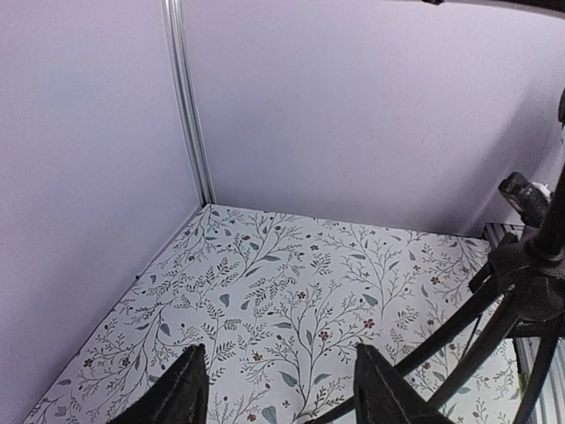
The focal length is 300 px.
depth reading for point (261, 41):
0.557 m
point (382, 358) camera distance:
0.081 m
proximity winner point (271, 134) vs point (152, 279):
Point (152, 279)
